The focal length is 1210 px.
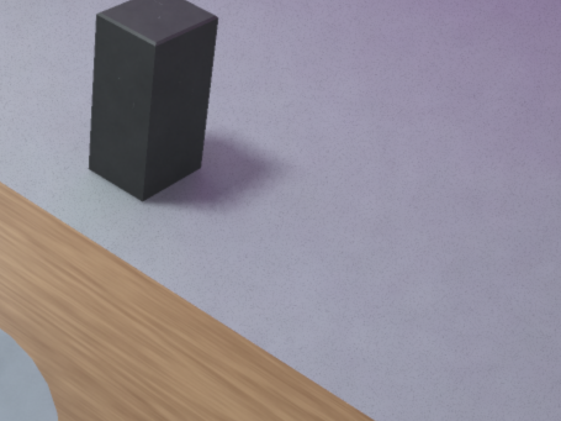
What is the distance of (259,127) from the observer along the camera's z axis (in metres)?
2.36

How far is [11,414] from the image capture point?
24.49 inches

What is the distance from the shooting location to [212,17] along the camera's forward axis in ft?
6.66

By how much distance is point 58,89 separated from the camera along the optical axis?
237.1 centimetres

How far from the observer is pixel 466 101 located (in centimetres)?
255.3

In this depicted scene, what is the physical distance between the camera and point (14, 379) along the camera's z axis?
0.64m

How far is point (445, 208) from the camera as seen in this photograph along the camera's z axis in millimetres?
2230

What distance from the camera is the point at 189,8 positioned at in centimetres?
204.2
